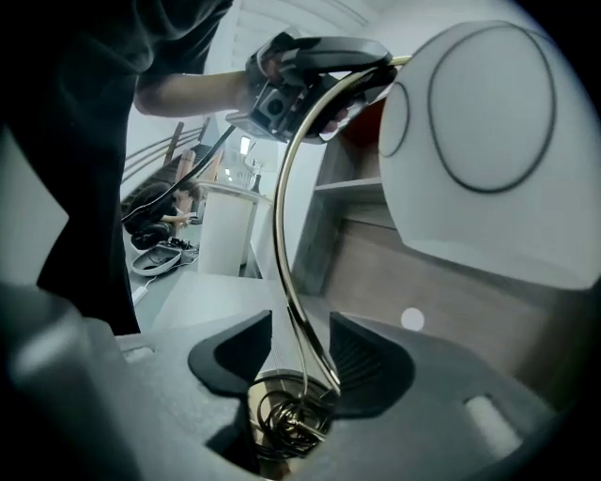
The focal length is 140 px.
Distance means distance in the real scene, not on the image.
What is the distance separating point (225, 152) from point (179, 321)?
525.9cm

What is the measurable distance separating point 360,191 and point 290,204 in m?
0.705

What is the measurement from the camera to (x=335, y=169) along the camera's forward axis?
0.421 m

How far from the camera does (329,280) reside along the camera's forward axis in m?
0.480

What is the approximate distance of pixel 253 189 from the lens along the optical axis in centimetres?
88.4

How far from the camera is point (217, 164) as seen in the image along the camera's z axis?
3396 millimetres

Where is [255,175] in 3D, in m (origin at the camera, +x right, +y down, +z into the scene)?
(-0.311, -0.446, 0.895)

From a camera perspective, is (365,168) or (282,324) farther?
(365,168)

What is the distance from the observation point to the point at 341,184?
31.0cm

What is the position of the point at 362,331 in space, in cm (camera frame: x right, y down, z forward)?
(3.1, 4.7, 6.2)

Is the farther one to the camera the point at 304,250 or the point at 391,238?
the point at 304,250

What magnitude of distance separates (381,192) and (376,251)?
6.21 inches

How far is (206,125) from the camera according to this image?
3.487 metres

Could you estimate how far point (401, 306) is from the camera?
0.255 meters

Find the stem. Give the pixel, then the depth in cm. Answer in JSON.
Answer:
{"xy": [281, 188], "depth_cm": 10.6}

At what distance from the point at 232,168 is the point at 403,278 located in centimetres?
525.5

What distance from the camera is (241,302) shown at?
32.5 centimetres

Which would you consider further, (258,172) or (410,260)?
(258,172)
